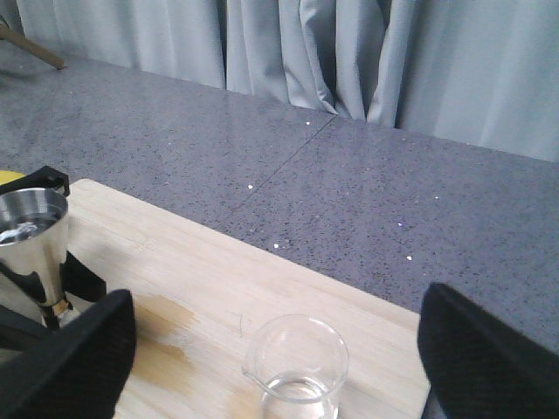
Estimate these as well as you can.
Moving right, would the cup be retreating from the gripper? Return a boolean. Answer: False
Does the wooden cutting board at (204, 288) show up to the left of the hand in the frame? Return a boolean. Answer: True
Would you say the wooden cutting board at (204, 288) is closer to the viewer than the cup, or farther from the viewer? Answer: Farther.
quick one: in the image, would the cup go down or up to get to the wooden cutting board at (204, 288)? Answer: Down.
